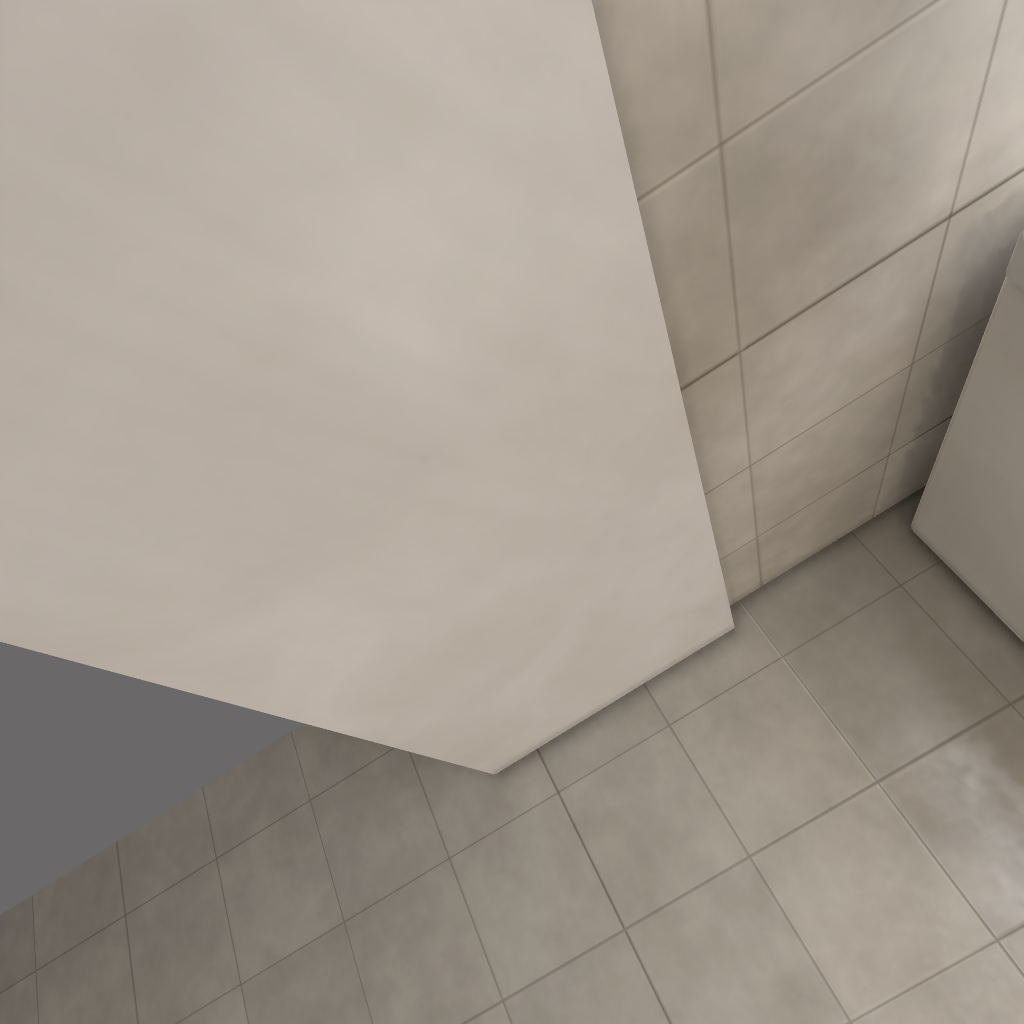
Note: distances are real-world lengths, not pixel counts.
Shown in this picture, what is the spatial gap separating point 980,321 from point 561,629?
832mm

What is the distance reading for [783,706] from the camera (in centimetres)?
149.5

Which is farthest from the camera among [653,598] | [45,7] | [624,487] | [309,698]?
[653,598]

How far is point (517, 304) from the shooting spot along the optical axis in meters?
0.579

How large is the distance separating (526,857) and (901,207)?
142.1 cm

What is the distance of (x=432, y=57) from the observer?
40.8cm

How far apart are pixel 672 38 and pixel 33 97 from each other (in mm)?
428

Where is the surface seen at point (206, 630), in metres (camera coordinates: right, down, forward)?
(-0.326, 0.126, 0.729)

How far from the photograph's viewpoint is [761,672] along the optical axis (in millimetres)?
1540

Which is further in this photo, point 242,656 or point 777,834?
point 777,834

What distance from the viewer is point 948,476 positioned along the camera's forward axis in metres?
1.277

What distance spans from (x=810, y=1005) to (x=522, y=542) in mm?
1099

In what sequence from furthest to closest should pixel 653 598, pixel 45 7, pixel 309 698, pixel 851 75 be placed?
pixel 653 598, pixel 309 698, pixel 851 75, pixel 45 7

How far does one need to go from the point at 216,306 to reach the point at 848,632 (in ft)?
4.820

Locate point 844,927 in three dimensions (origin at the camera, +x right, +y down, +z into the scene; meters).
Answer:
(0.631, 0.789, 1.299)

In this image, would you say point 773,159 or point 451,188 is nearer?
point 451,188

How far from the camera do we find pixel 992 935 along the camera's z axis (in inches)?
48.16

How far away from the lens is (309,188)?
433mm

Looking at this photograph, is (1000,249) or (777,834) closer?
(1000,249)

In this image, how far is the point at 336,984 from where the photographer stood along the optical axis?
5.140ft

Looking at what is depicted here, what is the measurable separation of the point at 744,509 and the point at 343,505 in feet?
2.669

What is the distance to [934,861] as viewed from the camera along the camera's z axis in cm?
129.5

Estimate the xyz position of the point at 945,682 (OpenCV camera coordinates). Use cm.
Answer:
(89.4, 35.2, 141.1)
